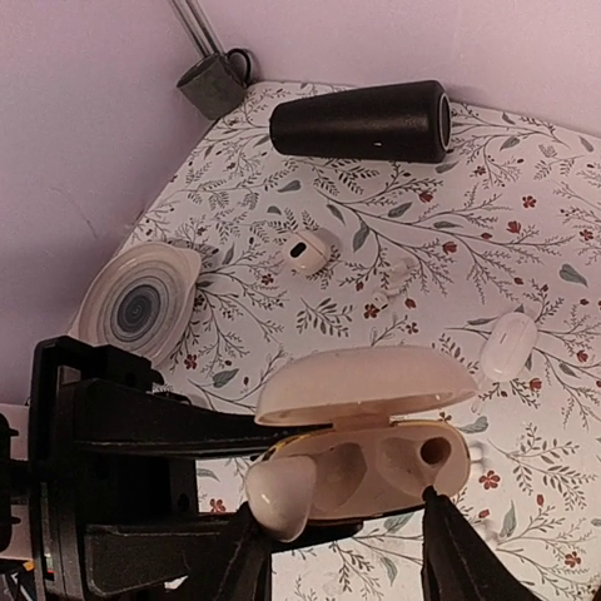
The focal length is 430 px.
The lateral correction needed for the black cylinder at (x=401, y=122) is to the right.
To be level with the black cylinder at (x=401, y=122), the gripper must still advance 15.9in.
